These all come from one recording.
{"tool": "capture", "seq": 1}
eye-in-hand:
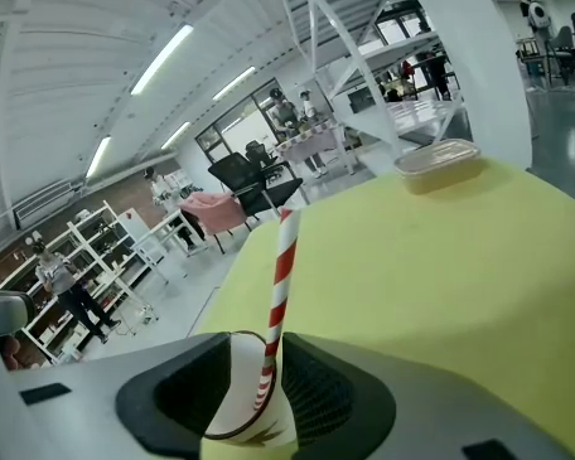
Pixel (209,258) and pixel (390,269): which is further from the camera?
pixel (209,258)
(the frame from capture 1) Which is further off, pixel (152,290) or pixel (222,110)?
pixel (222,110)
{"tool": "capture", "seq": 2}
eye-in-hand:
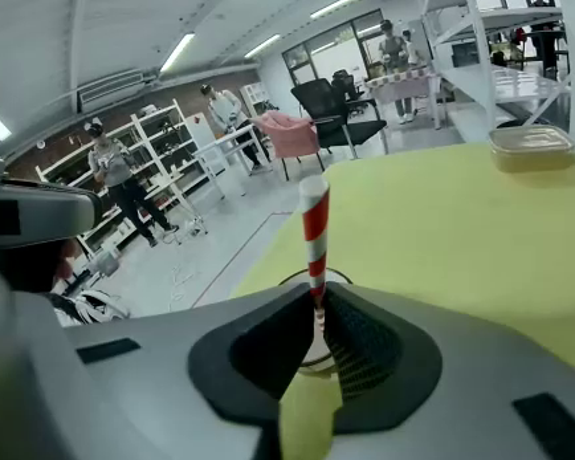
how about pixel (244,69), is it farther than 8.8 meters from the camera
no
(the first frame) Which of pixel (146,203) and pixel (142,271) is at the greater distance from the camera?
pixel (146,203)
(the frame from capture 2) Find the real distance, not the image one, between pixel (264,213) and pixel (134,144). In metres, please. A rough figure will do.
3.4
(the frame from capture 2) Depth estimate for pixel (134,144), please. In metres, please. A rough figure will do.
3.3
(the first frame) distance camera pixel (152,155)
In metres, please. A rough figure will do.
4.4
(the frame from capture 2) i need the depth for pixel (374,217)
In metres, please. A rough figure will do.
0.3
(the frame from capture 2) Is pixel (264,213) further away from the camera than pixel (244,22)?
no
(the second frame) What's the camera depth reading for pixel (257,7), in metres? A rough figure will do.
2.4
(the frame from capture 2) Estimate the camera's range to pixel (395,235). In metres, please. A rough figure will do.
0.3
